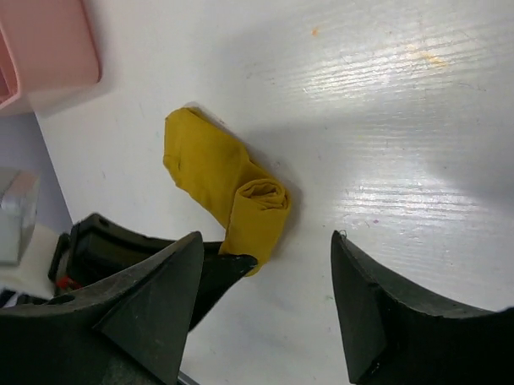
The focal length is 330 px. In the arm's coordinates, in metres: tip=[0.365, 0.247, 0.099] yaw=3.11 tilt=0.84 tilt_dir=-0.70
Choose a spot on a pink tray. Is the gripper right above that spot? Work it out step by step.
Pink tray: at (47, 51)
Going straight down, the gripper lands at: (360, 190)
Gap right in the picture ~ -0.320 m
Gap up in the picture ~ 0.087 m
Picture right, in the arm's axes = (cos(yaw), sin(yaw)) = (cos(3.11), sin(3.11)) = (-1.000, 0.032)
Picture up, in the arm's axes = (-sin(yaw), cos(yaw)) = (-0.032, -1.000)
Move = gap right * picture right + gap up * picture up = -0.320 * (-1.000, 0.032) + 0.087 * (-0.032, -1.000) = (0.317, -0.097) m
Target = tip + move = (0.365, 0.247) + (0.317, -0.097) = (0.682, 0.150) m
Length of the move = sqrt(0.317**2 + (-0.097)**2) = 0.332 m
Lined up (within 0.02 m)? 0.332 >= 0.02, so no
